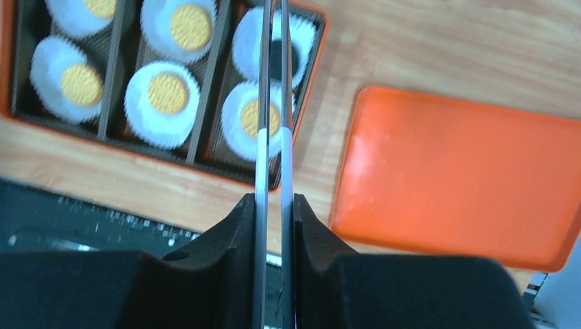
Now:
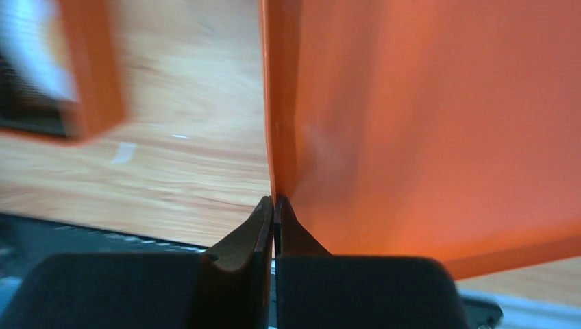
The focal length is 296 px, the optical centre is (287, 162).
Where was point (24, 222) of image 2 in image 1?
[18, 189]
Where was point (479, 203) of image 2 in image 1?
[413, 214]
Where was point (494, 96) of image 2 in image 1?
[426, 143]
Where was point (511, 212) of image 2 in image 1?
[431, 223]
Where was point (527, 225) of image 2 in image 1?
[439, 234]
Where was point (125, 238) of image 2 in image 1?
[125, 217]
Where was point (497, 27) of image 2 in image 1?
[430, 104]
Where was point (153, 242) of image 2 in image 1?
[152, 224]
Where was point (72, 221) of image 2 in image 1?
[76, 194]
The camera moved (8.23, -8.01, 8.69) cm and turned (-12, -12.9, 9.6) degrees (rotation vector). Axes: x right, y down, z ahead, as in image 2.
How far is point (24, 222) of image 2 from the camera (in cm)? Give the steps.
In image 1: (18, 189)
Lens distortion: small
With the camera's turn undone = (18, 189) rotated by (12, 12.9, -9.6) degrees = (124, 160)
Disparity in x = 124 - 24 = 100 px
Pixels from centre = 124 - 287 = -163 px
Depth = (focal length * move right - pixels from centre * move ahead) / disparity = (296 * 8.23 - (-163) * 8.69) / 100 = (2436.08 - (-1416.47)) / 100 = 3852.55 / 100 = 38.5 cm
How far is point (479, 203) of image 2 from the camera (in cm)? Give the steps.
In image 1: (413, 214)
Lens distortion: small
With the camera's turn undone = (413, 214) rotated by (12, 12.9, -9.6) degrees = (503, 124)
Disparity in y = 124 - 203 = -79 px
Pixels from centre = 124 - 162 = -38 px
Depth = (focal length * move down - pixels from centre * move ahead) / disparity = (296 * (-8.01) - (-38) * 8.69) / (-79) = (-2370.96 - (-330.22)) / (-79) = -2040.74 / (-79) = 25.8 cm
